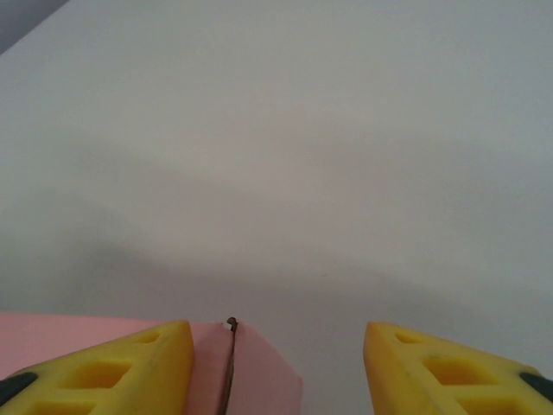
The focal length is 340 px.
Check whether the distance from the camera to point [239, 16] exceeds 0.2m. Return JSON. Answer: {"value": true}
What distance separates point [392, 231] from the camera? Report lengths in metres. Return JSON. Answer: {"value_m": 0.207}
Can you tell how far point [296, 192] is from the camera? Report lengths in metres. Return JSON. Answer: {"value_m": 0.239}
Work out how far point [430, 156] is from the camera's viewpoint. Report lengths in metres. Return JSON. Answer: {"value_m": 0.230}
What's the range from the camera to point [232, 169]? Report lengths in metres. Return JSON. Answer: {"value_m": 0.265}
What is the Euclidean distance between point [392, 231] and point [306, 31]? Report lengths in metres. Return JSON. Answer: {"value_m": 0.243}
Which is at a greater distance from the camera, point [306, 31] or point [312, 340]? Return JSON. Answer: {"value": "point [306, 31]"}
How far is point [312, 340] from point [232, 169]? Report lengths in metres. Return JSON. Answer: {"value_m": 0.142}
